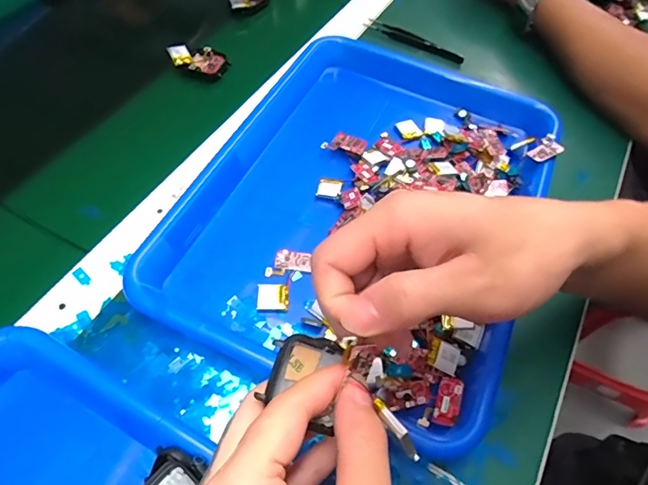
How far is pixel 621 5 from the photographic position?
0.554m

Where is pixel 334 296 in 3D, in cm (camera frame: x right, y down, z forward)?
(0.5, 2.4, 20.0)

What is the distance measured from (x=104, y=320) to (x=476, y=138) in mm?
335

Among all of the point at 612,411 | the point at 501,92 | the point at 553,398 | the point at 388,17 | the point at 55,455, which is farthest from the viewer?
the point at 612,411

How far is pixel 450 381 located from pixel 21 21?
2.450 ft

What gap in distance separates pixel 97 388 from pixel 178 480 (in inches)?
2.83

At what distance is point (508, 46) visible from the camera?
53.1 centimetres

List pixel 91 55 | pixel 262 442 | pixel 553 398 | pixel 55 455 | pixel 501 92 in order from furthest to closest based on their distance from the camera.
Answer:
pixel 91 55
pixel 501 92
pixel 553 398
pixel 55 455
pixel 262 442

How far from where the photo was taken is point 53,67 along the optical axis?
71.1 centimetres

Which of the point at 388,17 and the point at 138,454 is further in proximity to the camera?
the point at 388,17

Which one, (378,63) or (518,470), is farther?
(378,63)

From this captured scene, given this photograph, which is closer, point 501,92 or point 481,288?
point 481,288

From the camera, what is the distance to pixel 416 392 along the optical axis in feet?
0.952

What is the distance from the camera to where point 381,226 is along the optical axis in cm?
19.3

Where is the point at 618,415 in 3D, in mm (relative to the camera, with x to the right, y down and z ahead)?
(642, 378, 994)

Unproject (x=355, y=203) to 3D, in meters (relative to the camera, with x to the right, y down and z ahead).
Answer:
(0.025, -0.031, 0.353)

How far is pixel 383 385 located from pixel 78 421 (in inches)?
7.35

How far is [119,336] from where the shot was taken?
1.015 feet

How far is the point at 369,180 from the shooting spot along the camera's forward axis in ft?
1.234

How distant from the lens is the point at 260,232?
0.364 metres

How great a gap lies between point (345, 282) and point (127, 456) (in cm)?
17.9

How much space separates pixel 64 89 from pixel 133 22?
1.676 feet

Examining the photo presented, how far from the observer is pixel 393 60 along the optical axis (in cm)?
44.9
